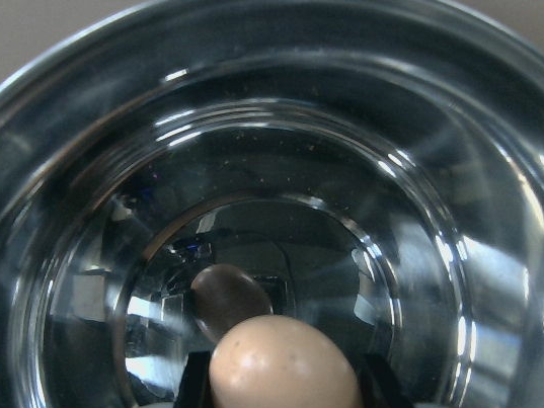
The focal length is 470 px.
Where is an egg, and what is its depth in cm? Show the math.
Position in the image: (283, 383)
Edge pixels: (211, 384), (358, 384)
Size in pixels = 358 - 211 = 147 px
True size ≈ 4.4 cm
Depth = focal length * true size / size in pixels = 470 * 4.4 / 147 = 14.1 cm
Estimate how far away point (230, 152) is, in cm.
20.3
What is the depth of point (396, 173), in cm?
20.8
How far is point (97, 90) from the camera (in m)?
0.132
